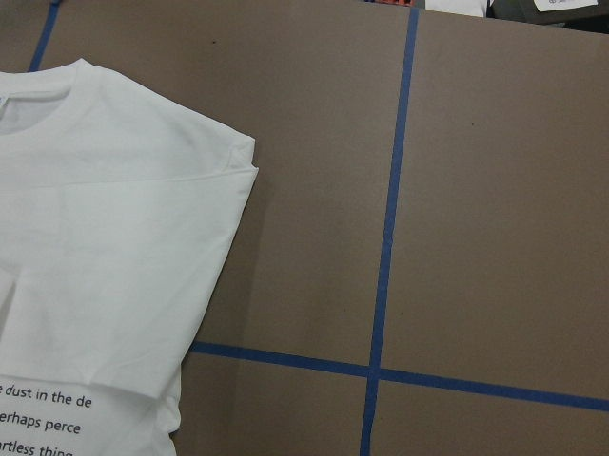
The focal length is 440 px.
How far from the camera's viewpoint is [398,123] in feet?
1.528

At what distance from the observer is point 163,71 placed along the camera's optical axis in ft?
1.563

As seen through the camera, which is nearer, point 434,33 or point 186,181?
point 186,181

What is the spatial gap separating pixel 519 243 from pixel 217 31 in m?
0.392

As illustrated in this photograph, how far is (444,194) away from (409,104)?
0.105 meters

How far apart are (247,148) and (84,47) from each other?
220 millimetres

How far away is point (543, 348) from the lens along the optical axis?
411mm

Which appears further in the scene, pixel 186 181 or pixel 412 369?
pixel 186 181

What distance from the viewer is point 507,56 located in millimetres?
489

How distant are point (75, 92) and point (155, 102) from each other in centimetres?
8.5

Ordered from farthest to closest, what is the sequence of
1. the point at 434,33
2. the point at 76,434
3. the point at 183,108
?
the point at 434,33
the point at 183,108
the point at 76,434

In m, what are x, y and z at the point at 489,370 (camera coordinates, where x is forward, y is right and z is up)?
(0.405, 0.169, -0.133)

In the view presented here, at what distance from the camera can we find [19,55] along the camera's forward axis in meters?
0.477

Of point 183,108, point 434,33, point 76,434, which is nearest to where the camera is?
point 76,434

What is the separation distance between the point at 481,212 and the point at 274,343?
243 millimetres

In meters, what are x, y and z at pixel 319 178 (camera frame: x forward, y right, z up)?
(0.449, 0.014, 0.050)

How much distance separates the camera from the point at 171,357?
0.369 metres

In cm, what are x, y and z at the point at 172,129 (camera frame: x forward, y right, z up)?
(45.8, -13.8, 10.1)

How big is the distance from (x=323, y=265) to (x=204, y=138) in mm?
180

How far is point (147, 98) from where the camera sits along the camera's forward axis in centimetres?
46.7

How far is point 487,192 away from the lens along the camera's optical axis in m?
0.449

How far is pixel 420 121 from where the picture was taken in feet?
1.533

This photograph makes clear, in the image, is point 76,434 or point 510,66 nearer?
point 76,434
